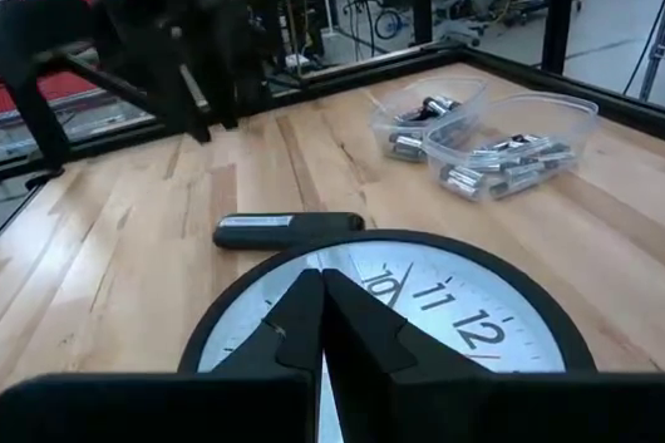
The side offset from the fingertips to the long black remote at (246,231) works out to 5 cm left.
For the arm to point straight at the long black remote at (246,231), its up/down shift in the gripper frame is 9 cm down.
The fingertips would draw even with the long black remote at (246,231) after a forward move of 25 cm.
